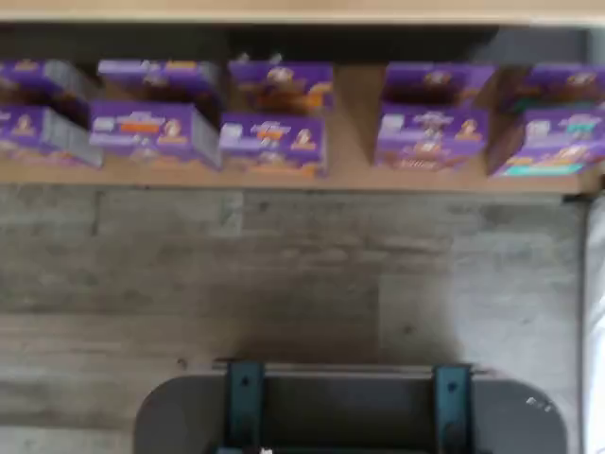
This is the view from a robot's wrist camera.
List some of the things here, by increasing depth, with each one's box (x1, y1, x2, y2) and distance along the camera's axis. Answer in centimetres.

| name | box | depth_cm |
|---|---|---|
| purple box | [488, 109, 605, 176] | 73.1 |
| purple box | [374, 103, 489, 170] | 73.7 |
| purple box | [219, 114, 327, 177] | 75.2 |
| purple box | [90, 101, 221, 168] | 75.9 |
| purple box | [0, 106, 103, 167] | 77.1 |
| purple box | [383, 62, 494, 107] | 79.5 |
| purple box | [499, 64, 605, 110] | 81.1 |
| purple box | [0, 60, 100, 126] | 82.4 |
| purple box | [229, 61, 334, 114] | 84.0 |
| wooden shelf | [0, 67, 598, 194] | 95.1 |

